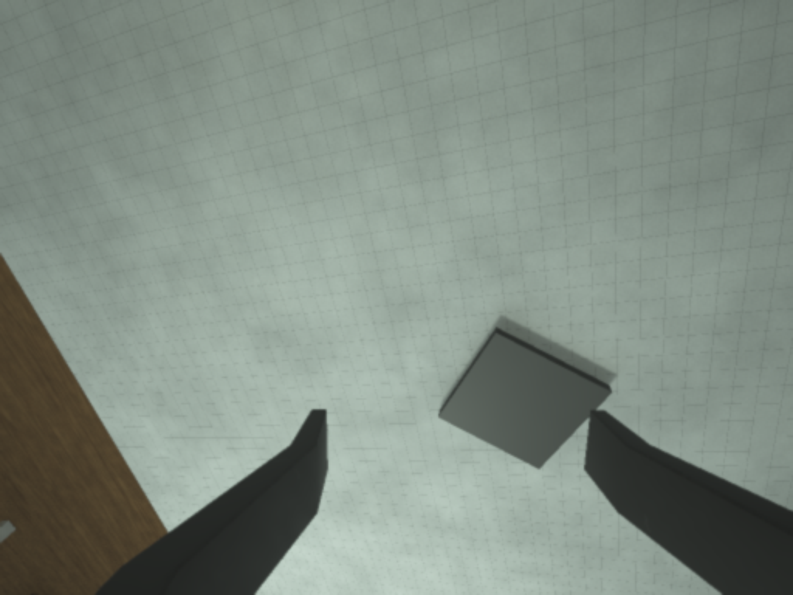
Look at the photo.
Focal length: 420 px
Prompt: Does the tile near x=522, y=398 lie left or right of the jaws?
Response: right

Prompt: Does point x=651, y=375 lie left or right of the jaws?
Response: right

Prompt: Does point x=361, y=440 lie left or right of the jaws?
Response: left

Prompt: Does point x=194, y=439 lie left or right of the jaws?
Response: left

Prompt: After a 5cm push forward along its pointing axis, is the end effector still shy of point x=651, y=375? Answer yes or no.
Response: yes

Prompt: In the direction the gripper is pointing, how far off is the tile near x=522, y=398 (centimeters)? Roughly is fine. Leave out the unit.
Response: 11

